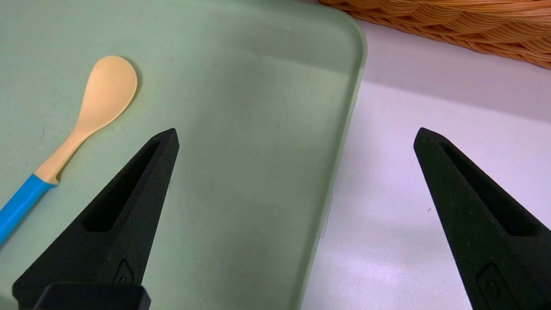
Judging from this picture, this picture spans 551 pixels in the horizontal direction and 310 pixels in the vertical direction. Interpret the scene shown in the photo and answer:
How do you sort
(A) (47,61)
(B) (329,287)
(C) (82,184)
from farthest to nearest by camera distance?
(A) (47,61) > (C) (82,184) > (B) (329,287)

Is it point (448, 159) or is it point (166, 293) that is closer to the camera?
point (448, 159)

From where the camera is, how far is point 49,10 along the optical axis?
0.252m

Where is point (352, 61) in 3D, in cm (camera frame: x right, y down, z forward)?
(5.6, -6.8, 22.4)

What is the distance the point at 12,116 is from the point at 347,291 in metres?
0.283

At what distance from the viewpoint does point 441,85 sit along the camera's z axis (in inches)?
8.69

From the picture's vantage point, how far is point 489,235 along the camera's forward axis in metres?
0.076

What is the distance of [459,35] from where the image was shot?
210 millimetres

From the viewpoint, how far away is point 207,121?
0.738ft

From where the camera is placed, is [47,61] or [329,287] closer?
[329,287]

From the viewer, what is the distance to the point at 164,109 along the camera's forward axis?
9.01 inches

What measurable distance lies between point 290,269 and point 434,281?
92 millimetres

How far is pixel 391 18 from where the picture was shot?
213mm

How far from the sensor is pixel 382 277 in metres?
0.200

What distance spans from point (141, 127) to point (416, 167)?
0.653 ft

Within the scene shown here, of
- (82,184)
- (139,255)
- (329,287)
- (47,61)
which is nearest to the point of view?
(139,255)

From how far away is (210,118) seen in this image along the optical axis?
225 mm

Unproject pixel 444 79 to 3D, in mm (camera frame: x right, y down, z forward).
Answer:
(121, -54, 221)

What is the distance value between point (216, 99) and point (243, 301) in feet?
0.463

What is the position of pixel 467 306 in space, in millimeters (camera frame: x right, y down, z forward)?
(119, 94, 193)

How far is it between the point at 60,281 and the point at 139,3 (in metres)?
0.250

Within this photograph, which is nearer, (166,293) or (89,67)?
(166,293)
